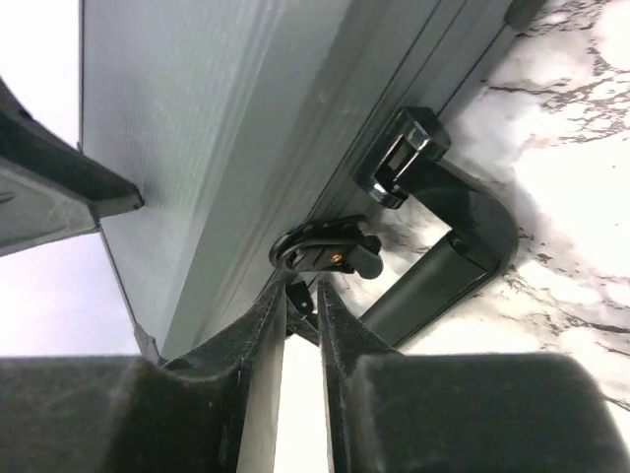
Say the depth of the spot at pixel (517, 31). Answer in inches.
about 5.2 inches

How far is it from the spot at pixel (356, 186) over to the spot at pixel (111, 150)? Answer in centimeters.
about 16.3 centimeters

